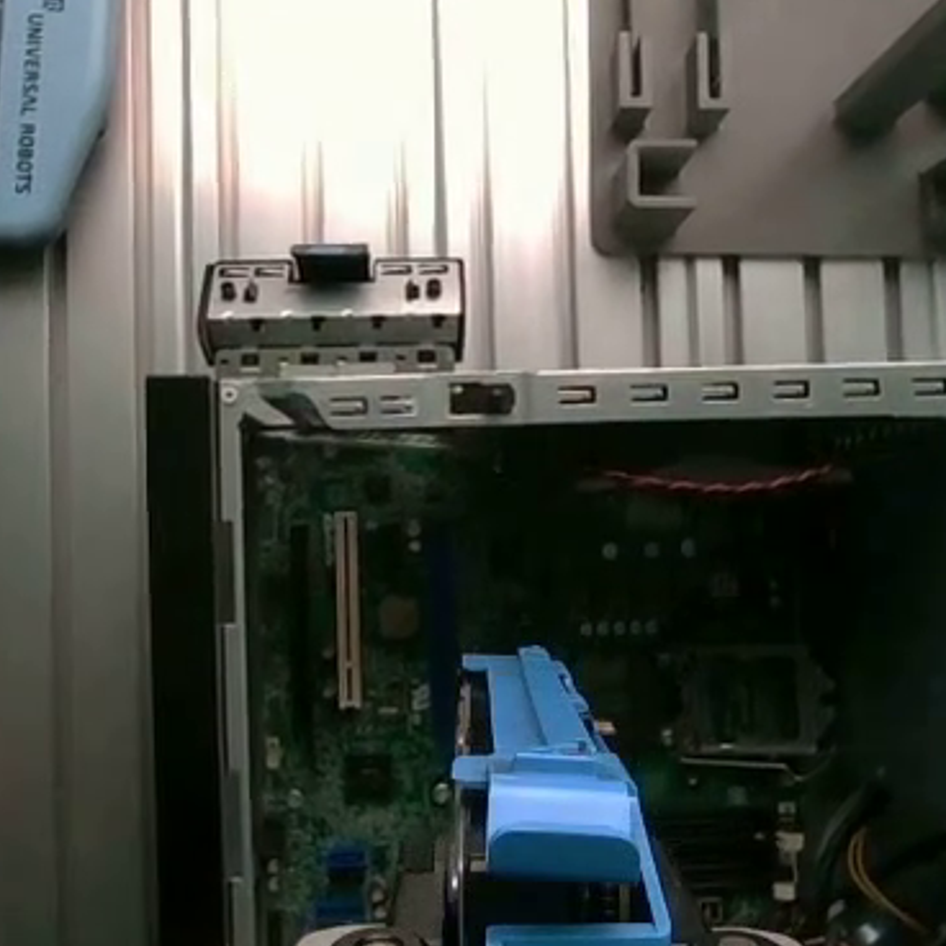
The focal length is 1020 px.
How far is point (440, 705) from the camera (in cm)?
45.6
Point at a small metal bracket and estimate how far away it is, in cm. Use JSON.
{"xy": [335, 309], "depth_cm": 34.4}
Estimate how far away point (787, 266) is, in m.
0.487
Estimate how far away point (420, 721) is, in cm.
45.6
